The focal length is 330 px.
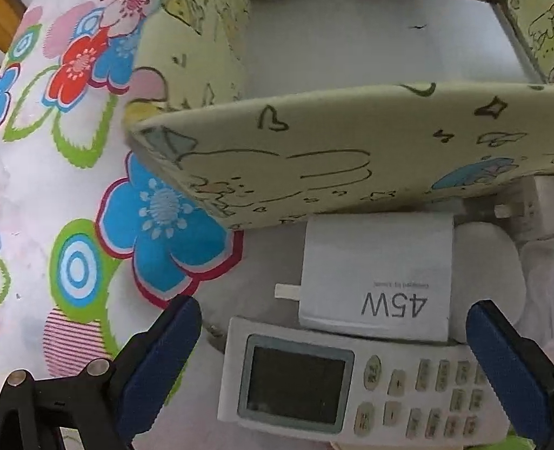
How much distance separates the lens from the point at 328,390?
0.111 m

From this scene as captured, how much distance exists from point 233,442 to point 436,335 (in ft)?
0.362

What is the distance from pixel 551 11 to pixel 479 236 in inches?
5.50

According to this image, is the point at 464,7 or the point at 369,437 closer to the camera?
the point at 369,437

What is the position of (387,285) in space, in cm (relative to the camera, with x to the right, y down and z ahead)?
(3.7, 2.1, 10.8)

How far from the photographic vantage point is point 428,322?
0.100 meters

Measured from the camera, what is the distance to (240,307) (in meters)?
0.150

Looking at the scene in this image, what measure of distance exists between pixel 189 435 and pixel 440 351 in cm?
12.6

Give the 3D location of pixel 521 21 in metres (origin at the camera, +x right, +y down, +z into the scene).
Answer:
(0.149, -0.129, 0.136)

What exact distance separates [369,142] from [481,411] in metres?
0.115

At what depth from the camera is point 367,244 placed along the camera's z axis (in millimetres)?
115

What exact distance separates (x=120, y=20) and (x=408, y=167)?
0.245 m

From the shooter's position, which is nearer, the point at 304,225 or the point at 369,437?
the point at 369,437

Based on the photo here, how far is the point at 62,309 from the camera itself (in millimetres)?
161

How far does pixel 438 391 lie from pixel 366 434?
32 mm

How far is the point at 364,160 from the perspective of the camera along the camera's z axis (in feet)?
0.264

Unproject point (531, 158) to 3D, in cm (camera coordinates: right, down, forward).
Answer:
(8.4, -2.1, 8.5)

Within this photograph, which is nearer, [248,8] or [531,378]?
[531,378]

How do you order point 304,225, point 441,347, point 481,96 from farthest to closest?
point 304,225
point 441,347
point 481,96

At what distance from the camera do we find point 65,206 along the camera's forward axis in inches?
6.81

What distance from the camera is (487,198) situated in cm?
13.8

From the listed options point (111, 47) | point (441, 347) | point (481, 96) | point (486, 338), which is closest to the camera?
point (481, 96)

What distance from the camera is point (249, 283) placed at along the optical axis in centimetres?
15.2
